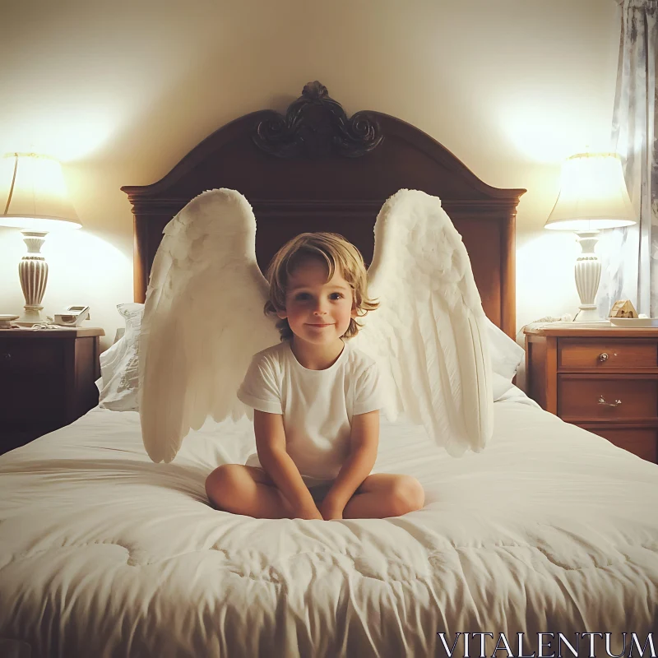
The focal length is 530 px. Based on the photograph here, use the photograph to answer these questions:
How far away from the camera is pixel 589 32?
8.41ft

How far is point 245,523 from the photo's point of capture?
82cm

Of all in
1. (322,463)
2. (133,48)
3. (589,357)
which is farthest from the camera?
(133,48)

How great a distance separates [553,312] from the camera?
2590 mm

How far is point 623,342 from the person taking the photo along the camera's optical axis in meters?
2.06

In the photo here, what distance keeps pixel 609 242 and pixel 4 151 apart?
2.93m

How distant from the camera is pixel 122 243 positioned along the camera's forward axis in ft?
8.30

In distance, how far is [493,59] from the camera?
2564mm

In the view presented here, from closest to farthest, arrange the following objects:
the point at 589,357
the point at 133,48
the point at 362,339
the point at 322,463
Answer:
the point at 322,463, the point at 362,339, the point at 589,357, the point at 133,48

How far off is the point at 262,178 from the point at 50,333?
3.58 feet

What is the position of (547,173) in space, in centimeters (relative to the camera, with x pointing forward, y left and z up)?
(258, -106, 75)

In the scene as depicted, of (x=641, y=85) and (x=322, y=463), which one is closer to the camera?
(x=322, y=463)

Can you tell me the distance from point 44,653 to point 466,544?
0.54m

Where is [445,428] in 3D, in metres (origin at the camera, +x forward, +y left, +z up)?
(1.17, -0.26, -0.22)

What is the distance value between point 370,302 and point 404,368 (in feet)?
0.75

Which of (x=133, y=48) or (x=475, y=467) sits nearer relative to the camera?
(x=475, y=467)

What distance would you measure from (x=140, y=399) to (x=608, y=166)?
2.18 m

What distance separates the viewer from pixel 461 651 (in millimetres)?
615

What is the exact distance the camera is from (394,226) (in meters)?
1.18

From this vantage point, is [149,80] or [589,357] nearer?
[589,357]

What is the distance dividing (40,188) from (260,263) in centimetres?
100

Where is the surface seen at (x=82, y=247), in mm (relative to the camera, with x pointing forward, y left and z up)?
(2533, 1169, 385)

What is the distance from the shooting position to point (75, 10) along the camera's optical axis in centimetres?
252
